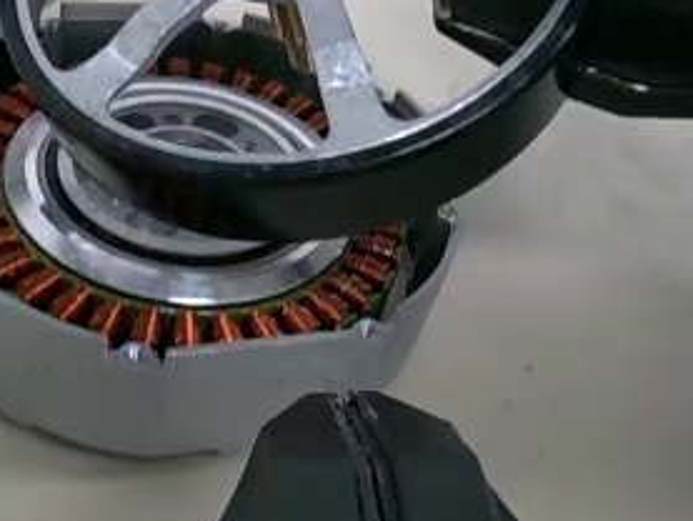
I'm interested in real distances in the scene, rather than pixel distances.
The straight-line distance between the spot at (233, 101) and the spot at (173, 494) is 6.1 cm.
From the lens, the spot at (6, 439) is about 14.4 cm away.
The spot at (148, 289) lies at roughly 13.9 cm from the camera.
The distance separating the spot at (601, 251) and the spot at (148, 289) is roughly 11.0 cm.
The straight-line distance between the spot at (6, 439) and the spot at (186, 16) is 6.8 cm.
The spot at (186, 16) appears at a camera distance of 13.1 cm.
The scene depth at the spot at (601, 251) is 21.3 cm.
